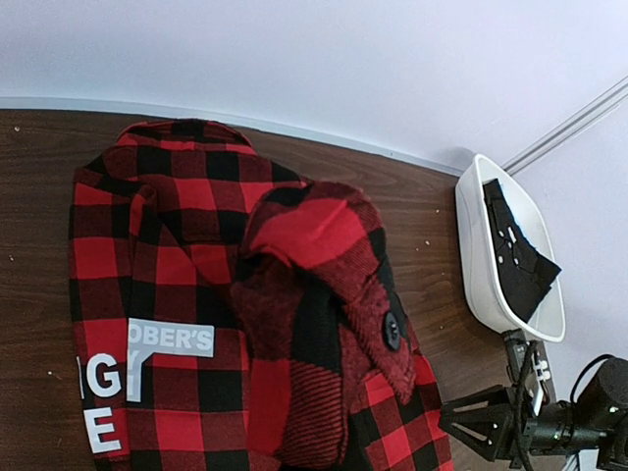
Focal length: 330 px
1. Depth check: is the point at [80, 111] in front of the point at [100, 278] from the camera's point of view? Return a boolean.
False
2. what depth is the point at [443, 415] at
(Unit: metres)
Roughly 0.318 meters.
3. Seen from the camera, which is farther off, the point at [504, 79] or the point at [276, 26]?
The point at [504, 79].
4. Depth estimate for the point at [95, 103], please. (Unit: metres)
Roughly 0.324 meters.
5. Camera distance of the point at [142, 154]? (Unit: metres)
Roughly 0.293 meters.
